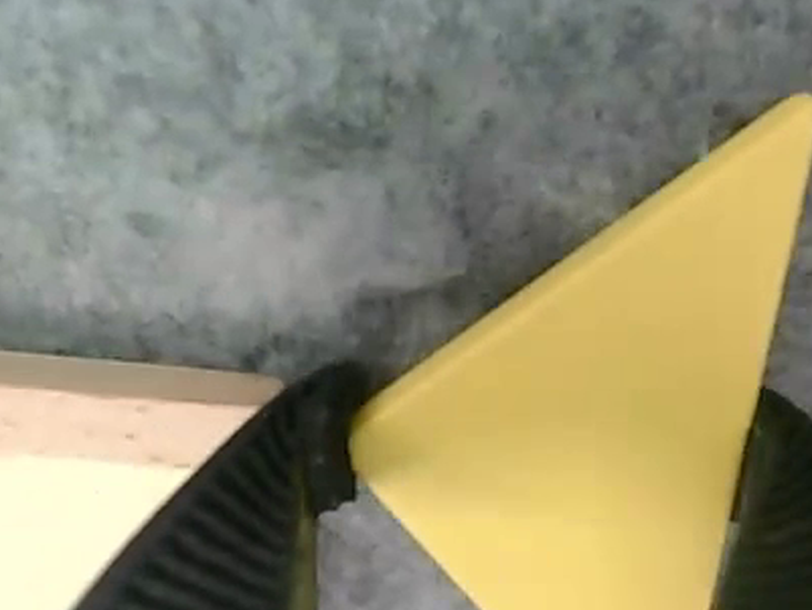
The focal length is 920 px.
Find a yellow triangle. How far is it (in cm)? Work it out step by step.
Location: (559, 452)
Edges: (435, 356), (746, 429)
Size in pixels = √((746 - 435)² + (429 - 356)²) = 319 px
Physical size ≈ 3.9 cm
Distance = focal length × physical size / size in pixels = 920 × 3.9 / 319 = 11.2 cm
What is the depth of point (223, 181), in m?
0.111
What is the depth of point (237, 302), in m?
0.117
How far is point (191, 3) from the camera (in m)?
0.103
